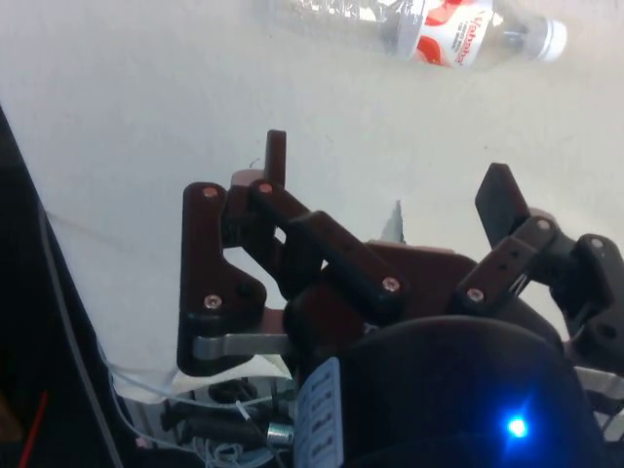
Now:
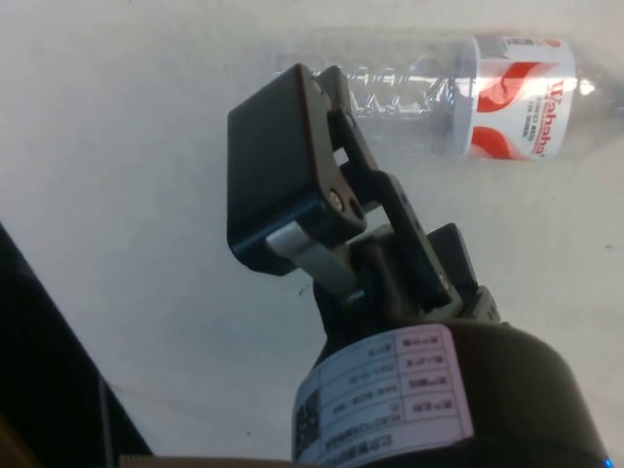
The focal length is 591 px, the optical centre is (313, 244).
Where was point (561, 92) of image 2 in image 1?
[481, 18]
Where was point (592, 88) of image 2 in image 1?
[501, 20]
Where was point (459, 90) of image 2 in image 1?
[414, 6]
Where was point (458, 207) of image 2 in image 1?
[389, 103]
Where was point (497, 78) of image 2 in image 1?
[442, 1]
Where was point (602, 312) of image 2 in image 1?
[474, 198]
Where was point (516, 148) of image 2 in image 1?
[445, 56]
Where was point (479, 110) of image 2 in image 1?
[426, 24]
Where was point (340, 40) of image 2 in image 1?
out of view
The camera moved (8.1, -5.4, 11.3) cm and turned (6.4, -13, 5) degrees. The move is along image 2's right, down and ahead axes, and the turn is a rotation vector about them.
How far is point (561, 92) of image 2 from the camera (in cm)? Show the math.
Match in image 1: (481, 18)
Lens distortion: small
Corrected for the turn = (481, 18) rotated by (-6.4, 13, -5) degrees = (609, 54)
Disparity in x = 609 - 561 = 48 px
Pixels from centre = 609 - 313 = 296 px
Depth = (focal length * move right - pixels from centre * move ahead) / disparity = (591 * 8.1 - 296 * 11.3) / 48 = (4787.1 - 3344.8) / 48 = 1442.3 / 48 = 30.0 cm
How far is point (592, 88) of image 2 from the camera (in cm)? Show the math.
Match in image 1: (501, 20)
Lens distortion: small
Corrected for the turn = (501, 20) rotated by (-6.4, 13, -5) degrees = (632, 52)
Disparity in x = 632 - 592 = 40 px
Pixels from centre = 632 - 313 = 319 px
Depth = (focal length * move right - pixels from centre * move ahead) / disparity = (591 * 8.1 - 319 * 11.3) / 40 = (4787.1 - 3604.7) / 40 = 1182.4 / 40 = 29.6 cm
